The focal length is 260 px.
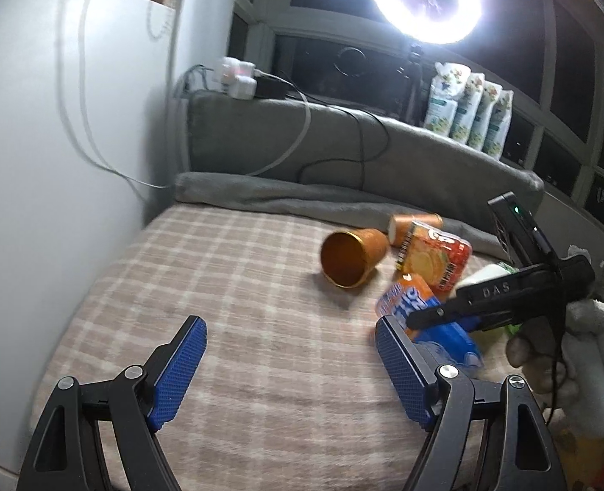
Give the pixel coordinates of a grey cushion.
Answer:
(339, 154)

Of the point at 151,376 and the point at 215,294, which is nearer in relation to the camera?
the point at 151,376

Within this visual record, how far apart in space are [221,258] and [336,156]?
0.902 ft

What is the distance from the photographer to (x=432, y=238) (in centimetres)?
32.6

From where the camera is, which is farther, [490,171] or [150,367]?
[490,171]

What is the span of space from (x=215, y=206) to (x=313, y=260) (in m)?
0.213

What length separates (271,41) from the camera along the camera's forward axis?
90.3 cm

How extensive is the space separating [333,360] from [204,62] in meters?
0.669

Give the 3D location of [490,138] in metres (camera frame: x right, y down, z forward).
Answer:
(0.543, -0.309, 0.558)

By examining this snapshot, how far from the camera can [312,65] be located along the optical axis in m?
1.005

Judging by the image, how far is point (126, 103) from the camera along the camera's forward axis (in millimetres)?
298

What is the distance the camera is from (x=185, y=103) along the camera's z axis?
410mm

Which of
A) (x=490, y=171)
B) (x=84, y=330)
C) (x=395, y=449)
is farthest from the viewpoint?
(x=490, y=171)

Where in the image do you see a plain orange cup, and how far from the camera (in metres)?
(354, 256), 0.357 metres

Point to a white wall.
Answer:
[42, 179]

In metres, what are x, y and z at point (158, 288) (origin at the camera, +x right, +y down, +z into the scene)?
(-0.168, 0.050, 0.272)

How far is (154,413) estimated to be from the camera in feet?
0.189

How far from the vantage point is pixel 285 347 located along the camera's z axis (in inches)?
9.45

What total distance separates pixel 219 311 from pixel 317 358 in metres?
0.113

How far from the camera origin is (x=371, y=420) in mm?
184
